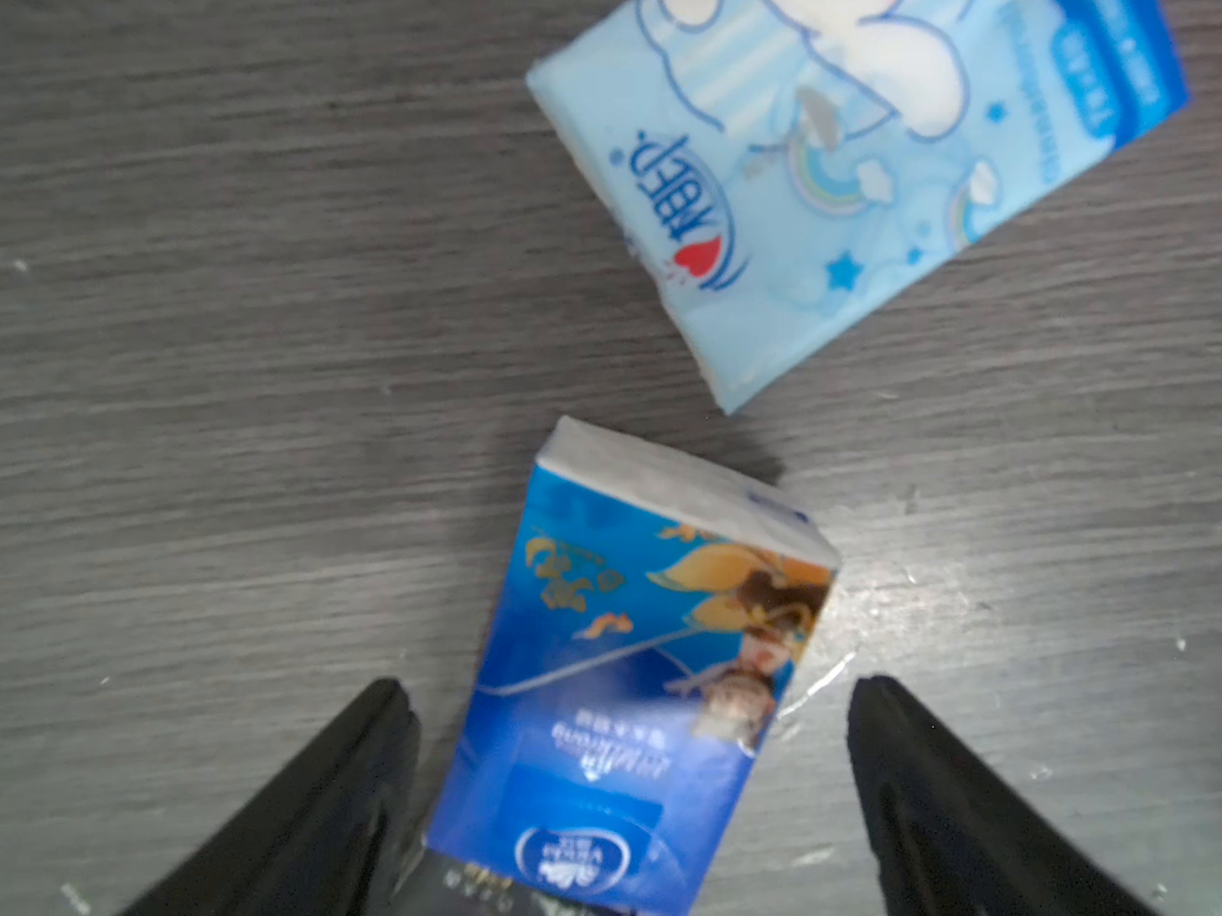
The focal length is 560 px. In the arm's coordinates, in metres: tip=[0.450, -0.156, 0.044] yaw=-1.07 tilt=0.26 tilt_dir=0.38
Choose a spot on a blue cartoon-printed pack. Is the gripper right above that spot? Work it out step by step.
Blue cartoon-printed pack: at (867, 75)
Where the gripper would land: (619, 714)
Gap right in the picture: about 0.030 m
Gap up in the picture: about 0.091 m
Picture right, in the arm's axes = (cos(yaw), sin(yaw)) = (cos(-1.07), sin(-1.07)) = (0.480, -0.877)
Picture up, in the arm's axes = (-sin(yaw), cos(yaw)) = (0.877, 0.480)
Move = gap right * picture right + gap up * picture up = 0.030 * (0.480, -0.877) + 0.091 * (0.877, 0.480) = (0.094, 0.017) m
Goal = tip + move = (0.450, -0.156) + (0.094, 0.017) = (0.544, -0.139) m
Length of the move = sqrt(0.094^2 + 0.017^2) = 0.096 m
Lined up (within 0.02 m)? 0.096 >= 0.02, so no
